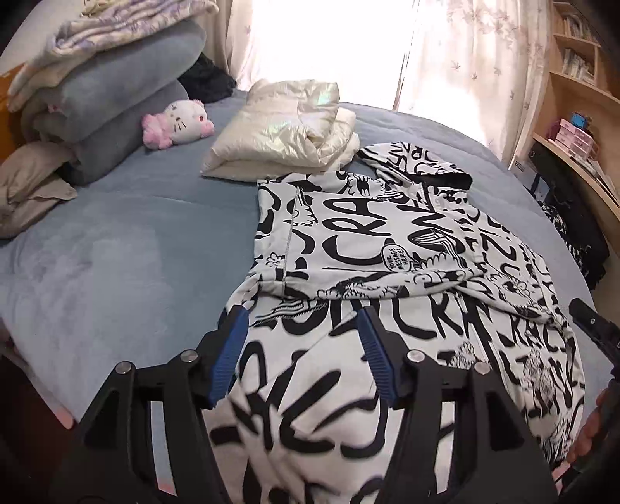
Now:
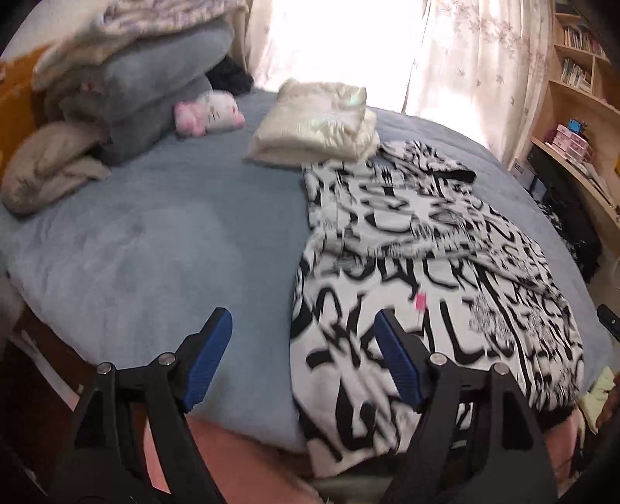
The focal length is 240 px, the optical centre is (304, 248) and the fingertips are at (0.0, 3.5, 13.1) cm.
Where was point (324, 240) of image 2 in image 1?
[259, 281]
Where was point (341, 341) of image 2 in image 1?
[255, 417]
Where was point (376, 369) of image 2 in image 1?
[293, 454]
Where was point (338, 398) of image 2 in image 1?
[245, 477]
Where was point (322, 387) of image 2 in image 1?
[227, 464]
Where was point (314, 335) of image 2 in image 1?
[224, 407]
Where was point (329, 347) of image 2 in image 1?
[238, 425]
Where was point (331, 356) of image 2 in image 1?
[239, 435]
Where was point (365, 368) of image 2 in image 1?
[278, 453]
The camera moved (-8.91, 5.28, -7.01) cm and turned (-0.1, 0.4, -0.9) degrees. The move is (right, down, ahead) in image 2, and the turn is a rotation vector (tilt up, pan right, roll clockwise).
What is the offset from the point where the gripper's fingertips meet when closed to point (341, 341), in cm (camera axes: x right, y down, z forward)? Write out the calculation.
Same point in image 1: (255, 417)
Lens distortion: too large to triangulate
Depth by eye ≈ 25.2 cm
Right of the camera ≈ 4.1 cm
Down from the camera ≈ 10.4 cm
Offset = (right, down, depth) − fingertips = (4.1, 10.4, 25.2) − (0.0, 3.5, 13.1) = (4.1, 6.9, 12.1) cm
If I closed now, would that point be between the fingertips? no
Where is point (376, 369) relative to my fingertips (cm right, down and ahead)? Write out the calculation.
Same point in image 1: (293, 454)
Lens distortion: too large to triangulate
Depth by eye ≈ 22.3 cm
Right of the camera ≈ 7.6 cm
Down from the camera ≈ 12.9 cm
Offset = (right, down, depth) − fingertips = (7.6, 12.9, 22.3) − (0.0, 3.5, 13.1) = (7.6, 9.4, 9.2) cm
If I closed now, would that point be between the fingertips? no
